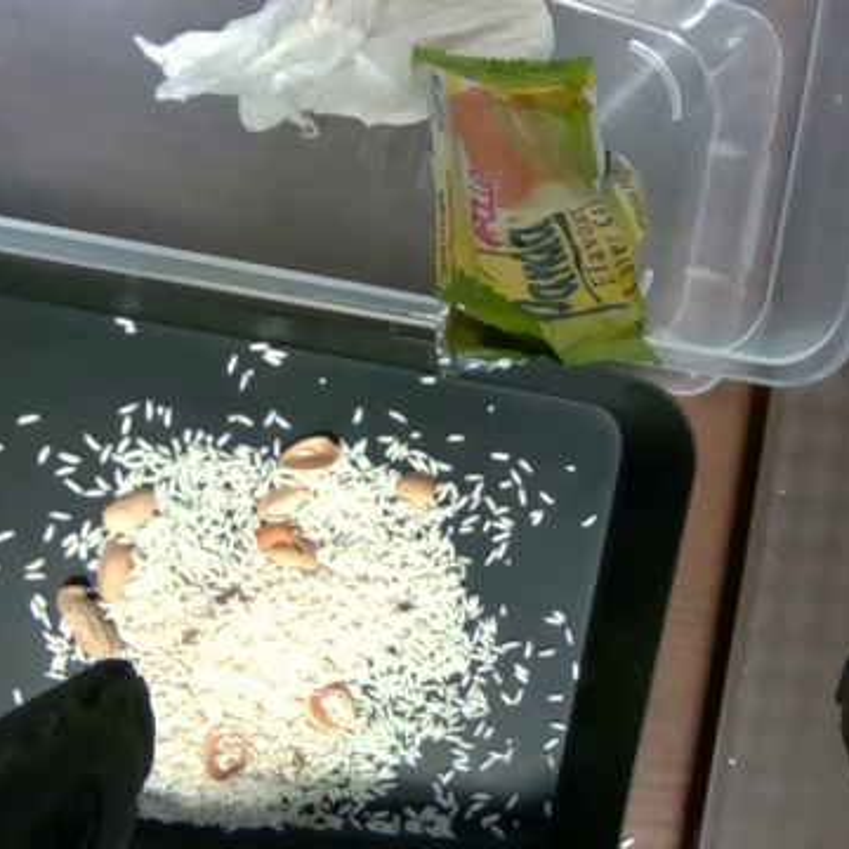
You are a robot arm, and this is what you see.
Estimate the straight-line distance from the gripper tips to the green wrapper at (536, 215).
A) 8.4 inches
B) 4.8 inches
B)
